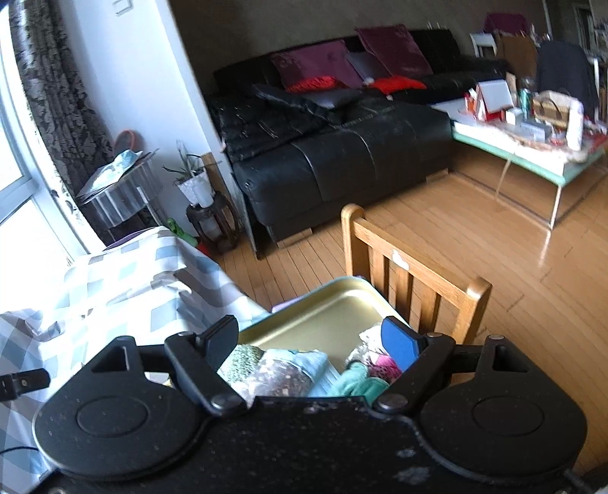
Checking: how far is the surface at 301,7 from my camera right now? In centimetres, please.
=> Looks like 176.9 centimetres.
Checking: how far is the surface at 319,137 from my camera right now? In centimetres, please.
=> Looks like 104.7 centimetres.
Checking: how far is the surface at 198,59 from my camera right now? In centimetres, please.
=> Looks like 171.5 centimetres.
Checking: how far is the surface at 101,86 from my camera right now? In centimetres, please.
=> Looks like 80.3 centimetres.
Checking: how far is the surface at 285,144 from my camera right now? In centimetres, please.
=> Looks like 108.5 centimetres.
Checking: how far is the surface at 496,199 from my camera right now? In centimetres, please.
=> Looks like 101.7 centimetres.
